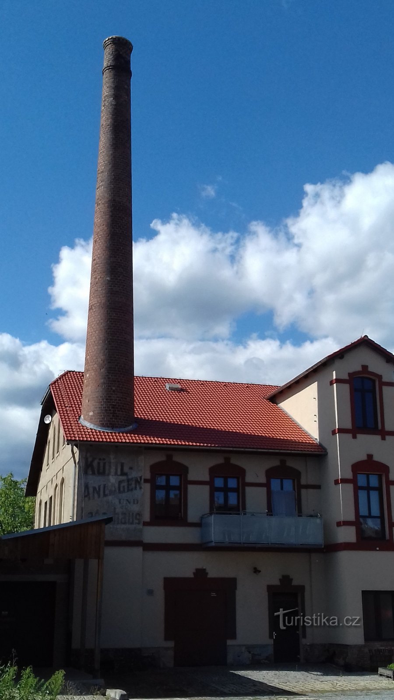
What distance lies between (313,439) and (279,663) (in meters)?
6.82

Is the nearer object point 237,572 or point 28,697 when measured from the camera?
point 28,697

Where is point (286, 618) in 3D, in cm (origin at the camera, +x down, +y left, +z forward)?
(805, -268, 2198)

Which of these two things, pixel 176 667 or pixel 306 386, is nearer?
pixel 176 667

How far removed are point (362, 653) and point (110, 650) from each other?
7.19m

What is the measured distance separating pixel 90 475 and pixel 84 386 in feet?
10.3

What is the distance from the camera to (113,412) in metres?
22.0

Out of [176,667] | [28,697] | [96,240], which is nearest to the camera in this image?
[28,697]

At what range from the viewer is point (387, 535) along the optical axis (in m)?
22.2

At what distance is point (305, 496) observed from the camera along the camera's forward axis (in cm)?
2317

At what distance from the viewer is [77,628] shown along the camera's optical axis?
19656 mm

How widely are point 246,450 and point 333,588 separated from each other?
4.84 meters

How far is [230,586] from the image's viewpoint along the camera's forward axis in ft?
71.1

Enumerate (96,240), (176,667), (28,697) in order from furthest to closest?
1. (96,240)
2. (176,667)
3. (28,697)

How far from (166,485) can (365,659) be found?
7504 millimetres

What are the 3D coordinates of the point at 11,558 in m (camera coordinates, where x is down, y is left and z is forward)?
(4.76, 4.24, 16.78)

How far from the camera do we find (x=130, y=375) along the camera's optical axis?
23000 mm

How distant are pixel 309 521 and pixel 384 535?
7.86 ft

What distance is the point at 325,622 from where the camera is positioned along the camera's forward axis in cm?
2211

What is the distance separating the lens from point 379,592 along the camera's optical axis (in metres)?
21.8

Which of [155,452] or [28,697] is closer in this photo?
[28,697]

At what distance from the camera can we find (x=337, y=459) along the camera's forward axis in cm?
2245

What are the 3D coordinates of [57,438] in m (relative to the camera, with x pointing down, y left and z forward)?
(3.07, 4.85, 25.47)
